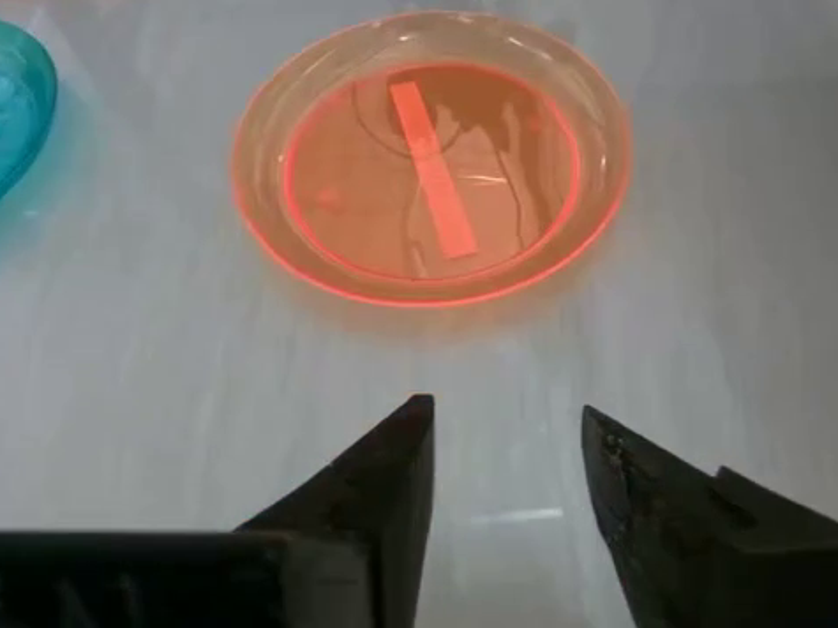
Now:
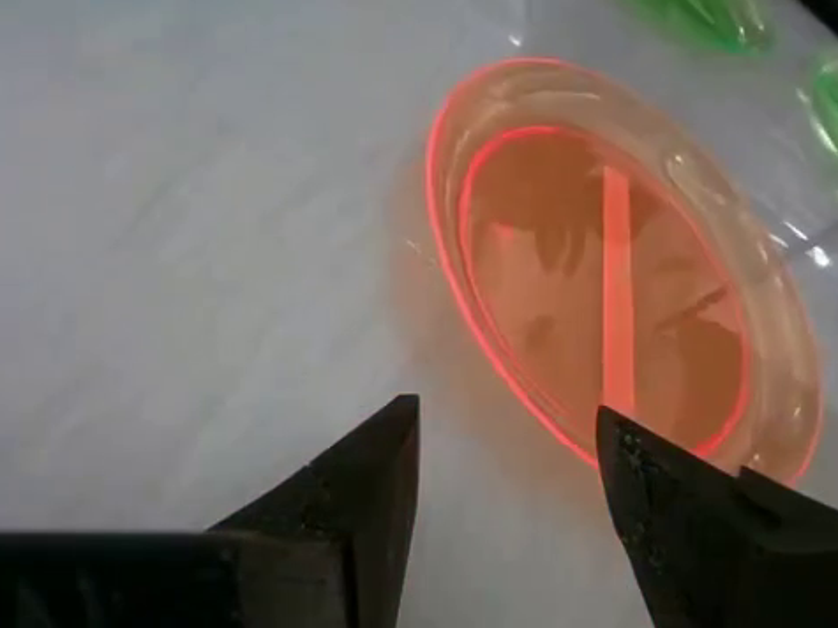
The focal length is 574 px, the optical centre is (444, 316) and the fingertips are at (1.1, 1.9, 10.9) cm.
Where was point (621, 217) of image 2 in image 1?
[420, 114]
